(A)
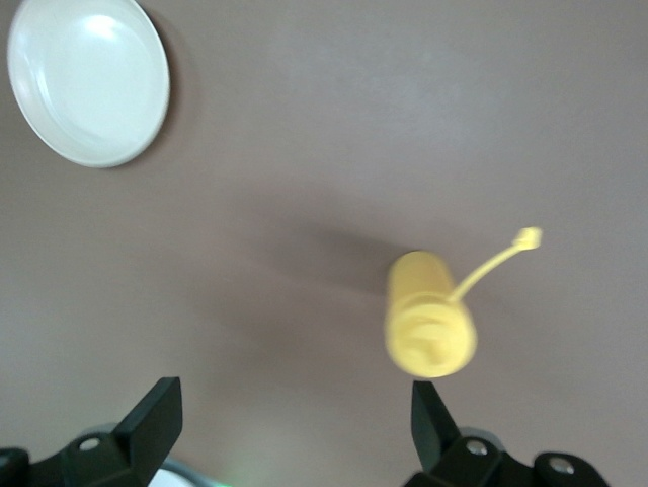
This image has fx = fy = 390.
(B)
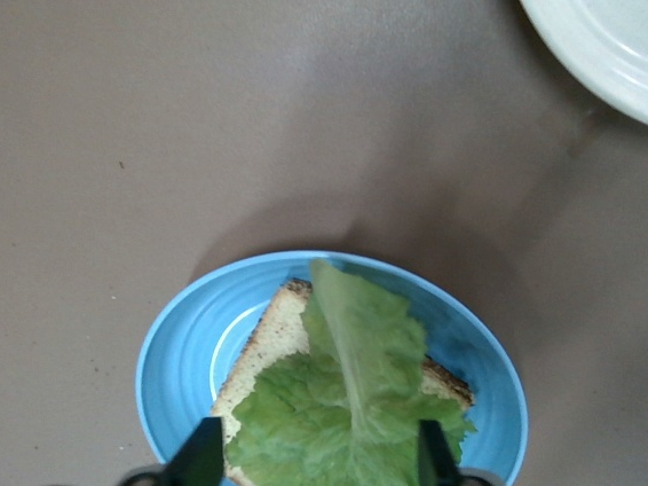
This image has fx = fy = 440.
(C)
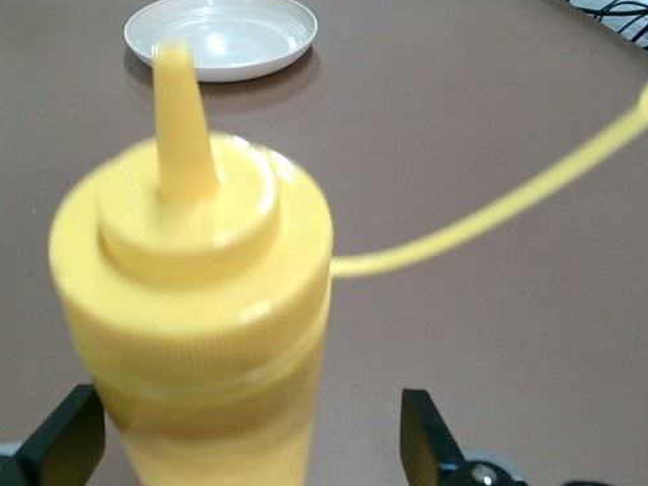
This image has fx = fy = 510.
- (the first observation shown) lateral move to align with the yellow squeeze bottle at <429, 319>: 88 mm to the right.
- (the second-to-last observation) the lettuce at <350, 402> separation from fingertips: 44 mm.
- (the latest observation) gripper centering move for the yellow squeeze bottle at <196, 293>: 7 mm to the left, 54 mm up.
